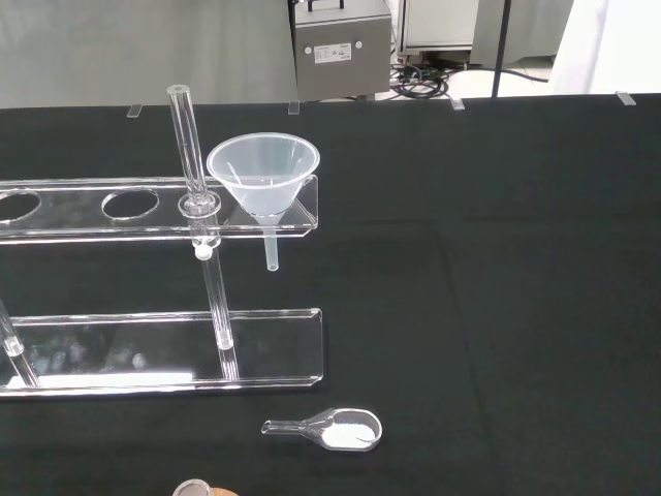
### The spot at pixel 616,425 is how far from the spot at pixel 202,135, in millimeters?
692mm

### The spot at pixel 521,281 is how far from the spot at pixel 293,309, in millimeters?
262mm

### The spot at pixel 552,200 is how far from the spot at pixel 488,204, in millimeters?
86mm

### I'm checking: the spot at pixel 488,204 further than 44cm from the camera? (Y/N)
Y

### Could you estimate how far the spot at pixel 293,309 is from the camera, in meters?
0.689m

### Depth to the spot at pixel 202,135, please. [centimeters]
97.5cm

